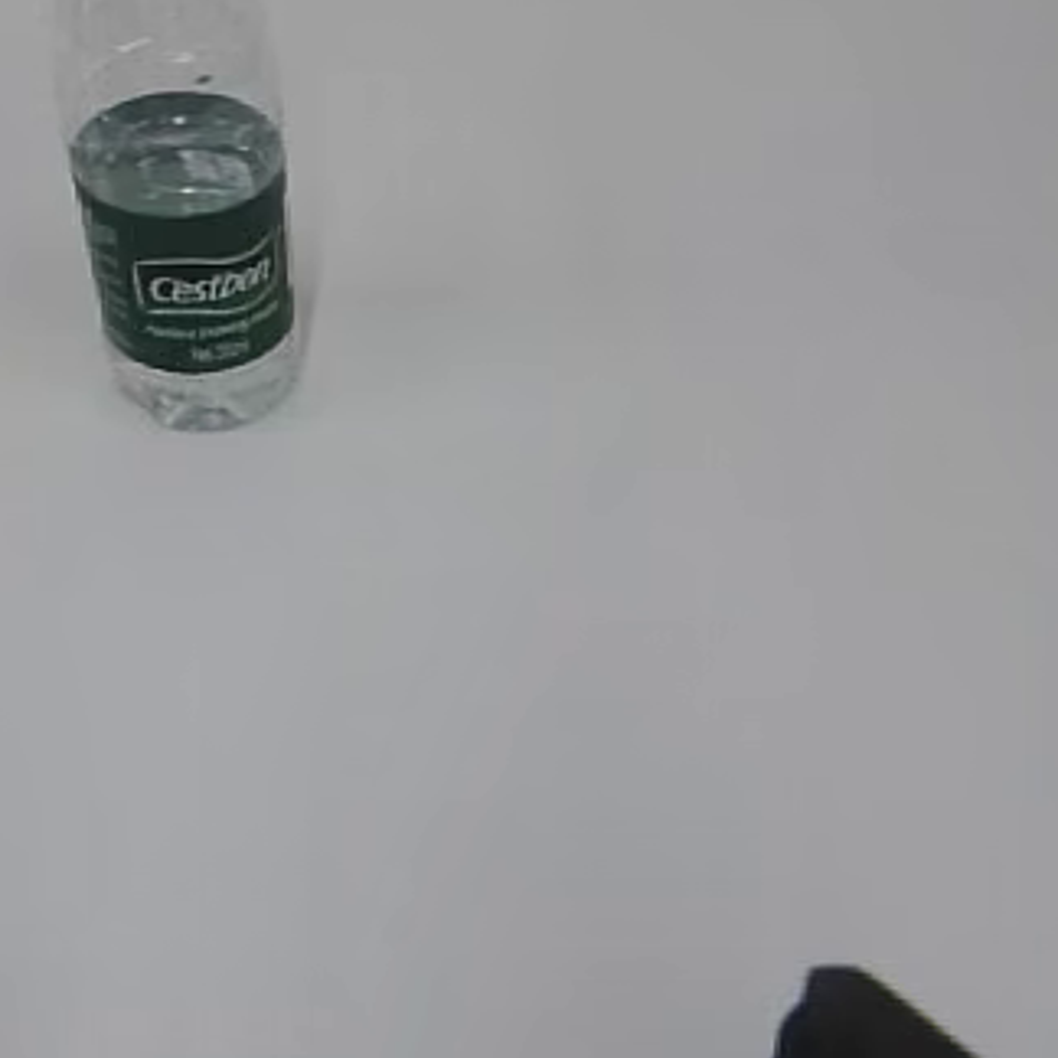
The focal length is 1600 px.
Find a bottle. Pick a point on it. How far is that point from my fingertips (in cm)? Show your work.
Where the fingertips would meet: pixel (341, 1025), depth: about 12.1 cm
Bottle: pixel (171, 112), depth: about 40.6 cm
Ahead = object depth - fingertip depth = 40.6 - 12.1 = 28.5 cm
Right of the fingertips: about -4.6 cm
Down from the fingertips: about -17.1 cm
Distance = sqrt(ahead^2 + right^2 + down^2) = sqrt(28.5^2 + (-4.6)^2 + (-17.1)^2) = 33.6 cm
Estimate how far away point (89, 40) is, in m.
0.40
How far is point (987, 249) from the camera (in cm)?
52.3
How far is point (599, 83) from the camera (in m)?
0.59
